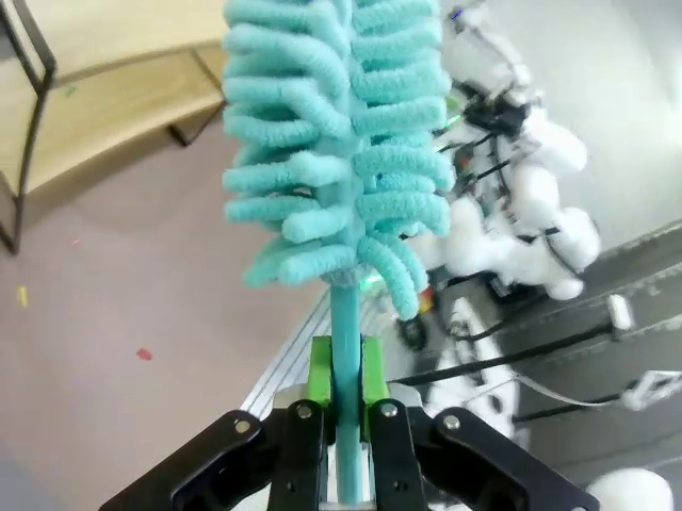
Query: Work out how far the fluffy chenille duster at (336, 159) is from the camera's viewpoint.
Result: roughly 9.9 centimetres
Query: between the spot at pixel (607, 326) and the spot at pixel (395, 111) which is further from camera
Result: the spot at pixel (607, 326)
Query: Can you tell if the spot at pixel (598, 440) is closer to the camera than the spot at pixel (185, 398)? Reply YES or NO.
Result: NO
